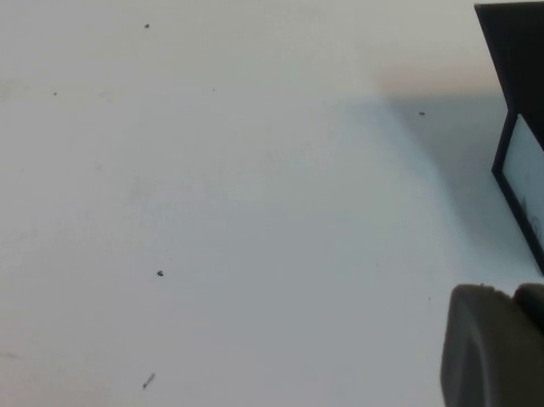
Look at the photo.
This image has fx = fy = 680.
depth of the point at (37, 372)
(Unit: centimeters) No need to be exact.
25
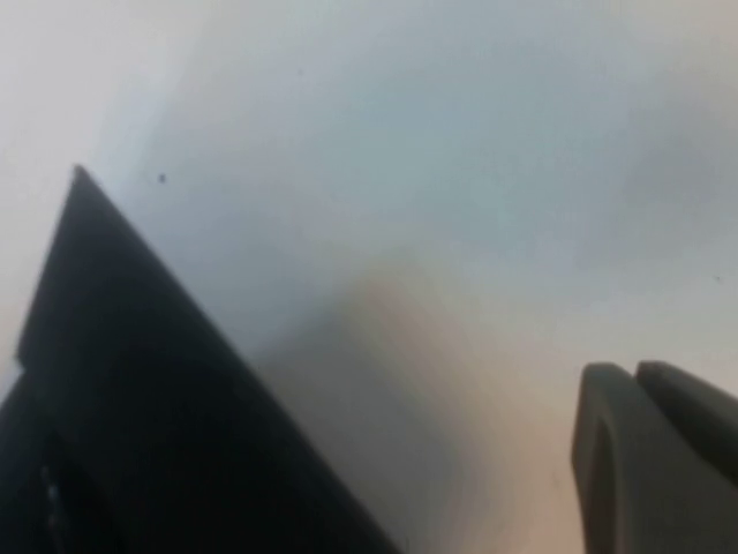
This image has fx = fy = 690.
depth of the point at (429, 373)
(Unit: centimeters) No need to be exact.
18
